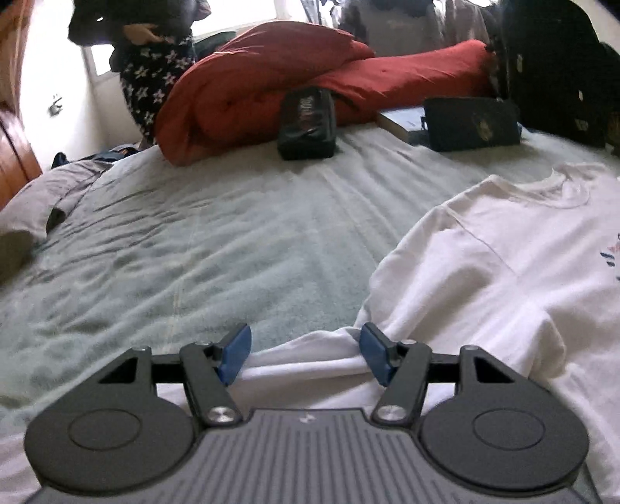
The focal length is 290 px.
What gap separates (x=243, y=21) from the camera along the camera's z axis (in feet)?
5.190

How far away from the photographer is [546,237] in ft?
0.604

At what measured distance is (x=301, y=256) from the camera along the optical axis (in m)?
0.239

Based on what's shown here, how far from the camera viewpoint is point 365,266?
0.211 metres

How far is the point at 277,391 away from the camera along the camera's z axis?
0.431 ft

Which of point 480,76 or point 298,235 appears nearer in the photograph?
point 298,235

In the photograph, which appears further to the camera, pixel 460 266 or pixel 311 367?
pixel 460 266

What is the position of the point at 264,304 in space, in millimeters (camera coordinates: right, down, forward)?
(-30, 31, 200)

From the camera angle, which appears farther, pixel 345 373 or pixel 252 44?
pixel 252 44

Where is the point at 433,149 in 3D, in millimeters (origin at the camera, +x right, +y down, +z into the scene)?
(189, -166, 381)

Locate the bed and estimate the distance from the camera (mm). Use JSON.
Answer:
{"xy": [193, 232], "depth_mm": 309}

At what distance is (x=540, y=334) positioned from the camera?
0.368ft

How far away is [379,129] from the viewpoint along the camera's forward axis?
0.494 meters

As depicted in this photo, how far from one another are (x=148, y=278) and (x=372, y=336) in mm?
225

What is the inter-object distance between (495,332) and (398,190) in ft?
0.682

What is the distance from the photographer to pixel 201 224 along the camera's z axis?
0.322 metres

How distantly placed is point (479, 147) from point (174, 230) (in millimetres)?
457

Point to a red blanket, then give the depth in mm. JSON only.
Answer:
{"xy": [271, 78], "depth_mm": 502}

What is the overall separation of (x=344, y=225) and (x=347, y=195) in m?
0.061
